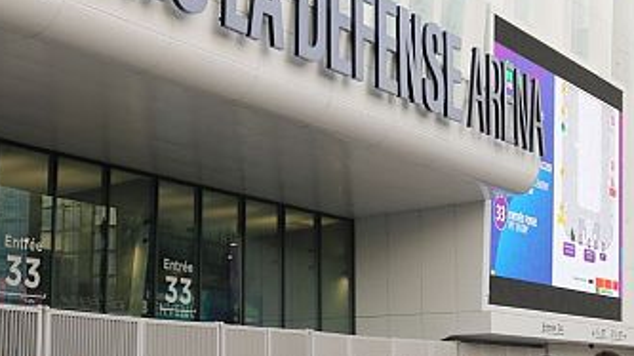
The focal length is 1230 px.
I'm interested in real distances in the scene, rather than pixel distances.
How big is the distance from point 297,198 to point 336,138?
600cm

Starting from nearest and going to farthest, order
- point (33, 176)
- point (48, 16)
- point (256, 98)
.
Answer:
point (48, 16), point (256, 98), point (33, 176)

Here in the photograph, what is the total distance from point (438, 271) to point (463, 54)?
5144 millimetres

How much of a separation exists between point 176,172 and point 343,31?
5.46 m

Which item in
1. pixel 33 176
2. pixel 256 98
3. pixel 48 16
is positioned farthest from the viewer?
pixel 33 176

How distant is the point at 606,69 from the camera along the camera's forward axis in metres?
32.0

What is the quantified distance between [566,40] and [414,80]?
8.79m

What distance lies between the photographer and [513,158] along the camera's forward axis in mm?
25231

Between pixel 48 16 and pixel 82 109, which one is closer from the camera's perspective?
pixel 48 16

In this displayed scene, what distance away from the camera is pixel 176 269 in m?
24.6

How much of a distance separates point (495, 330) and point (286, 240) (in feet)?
16.3

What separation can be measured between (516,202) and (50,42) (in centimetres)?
1440

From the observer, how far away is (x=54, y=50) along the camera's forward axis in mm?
15917

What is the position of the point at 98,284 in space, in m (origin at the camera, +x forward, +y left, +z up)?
(22.77, 4.01, -1.95)

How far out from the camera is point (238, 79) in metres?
18.1

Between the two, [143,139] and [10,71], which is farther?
[143,139]

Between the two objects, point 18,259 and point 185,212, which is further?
point 185,212

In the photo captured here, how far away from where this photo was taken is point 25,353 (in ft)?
56.4

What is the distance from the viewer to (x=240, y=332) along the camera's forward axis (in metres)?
21.2

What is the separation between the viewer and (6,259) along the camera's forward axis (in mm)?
21077

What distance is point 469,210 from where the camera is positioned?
26.4m

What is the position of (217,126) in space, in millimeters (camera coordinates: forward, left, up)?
(20064, 1612, 840)

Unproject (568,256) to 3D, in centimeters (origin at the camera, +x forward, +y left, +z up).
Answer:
(2951, -598, -185)
